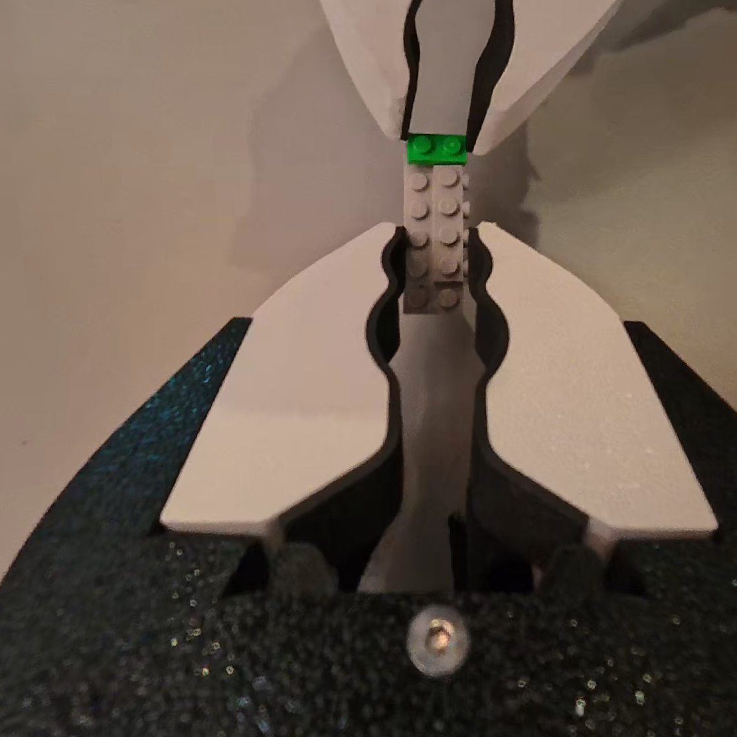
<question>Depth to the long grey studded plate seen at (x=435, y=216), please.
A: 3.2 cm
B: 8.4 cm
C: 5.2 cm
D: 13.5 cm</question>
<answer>D: 13.5 cm</answer>
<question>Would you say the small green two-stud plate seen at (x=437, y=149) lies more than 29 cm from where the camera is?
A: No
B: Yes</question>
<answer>A: No</answer>
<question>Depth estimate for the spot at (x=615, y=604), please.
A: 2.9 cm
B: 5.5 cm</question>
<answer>B: 5.5 cm</answer>
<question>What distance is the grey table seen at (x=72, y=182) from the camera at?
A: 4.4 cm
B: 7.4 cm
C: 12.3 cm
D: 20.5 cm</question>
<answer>D: 20.5 cm</answer>
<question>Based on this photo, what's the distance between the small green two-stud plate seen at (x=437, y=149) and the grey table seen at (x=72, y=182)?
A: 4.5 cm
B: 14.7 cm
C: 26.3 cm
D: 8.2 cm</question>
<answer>B: 14.7 cm</answer>
